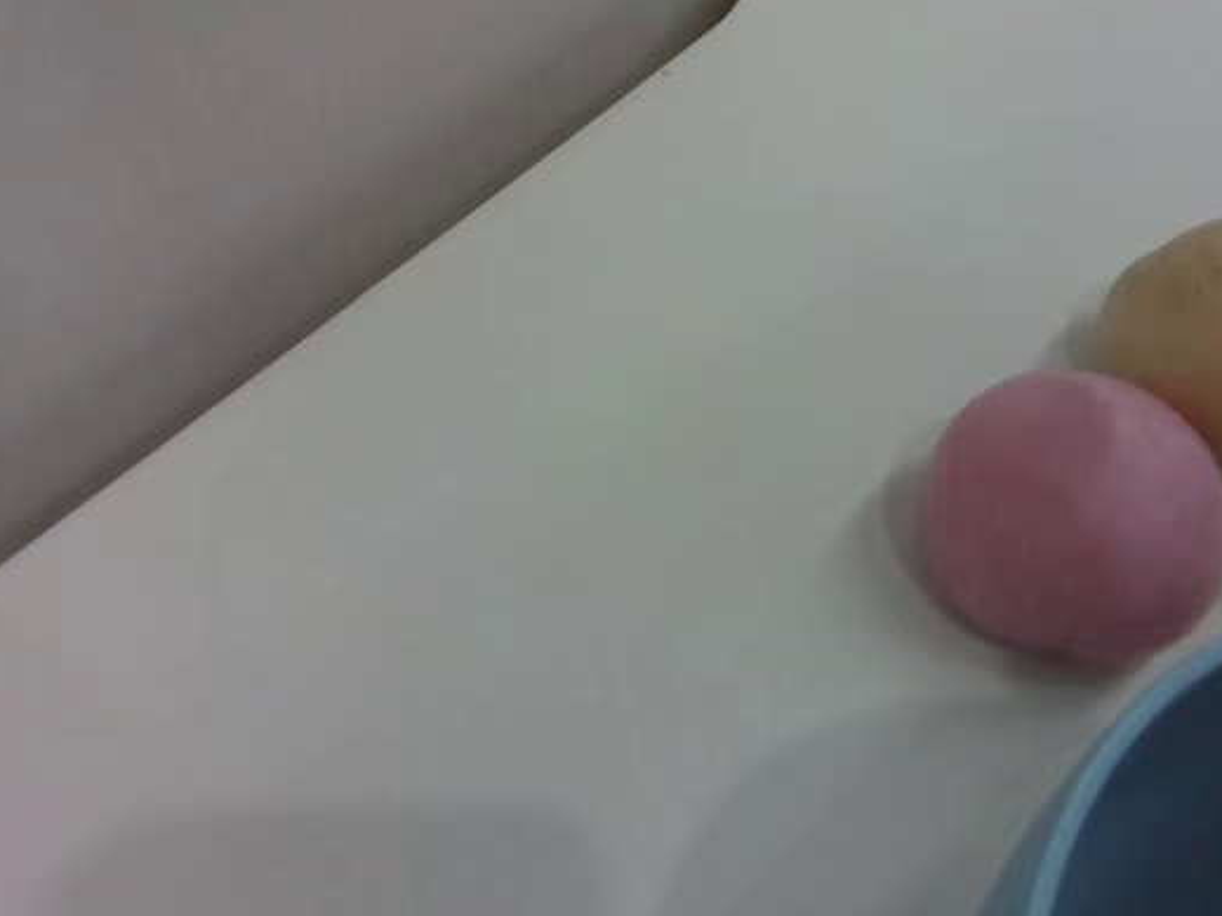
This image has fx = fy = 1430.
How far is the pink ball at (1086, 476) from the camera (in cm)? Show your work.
Physical size ≈ 5.9 cm
Opposite edges: (1049, 654), (1107, 377)
Size in the image = √((1107 - 1049)² + (654 - 377)²) = 283 px
Distance from the camera = focal length · physical size / size in the image = 1430 · 5.9 / 283 = 29.8 cm
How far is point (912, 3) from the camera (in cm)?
44.3
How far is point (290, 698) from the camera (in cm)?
30.7
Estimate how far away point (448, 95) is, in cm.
40.1
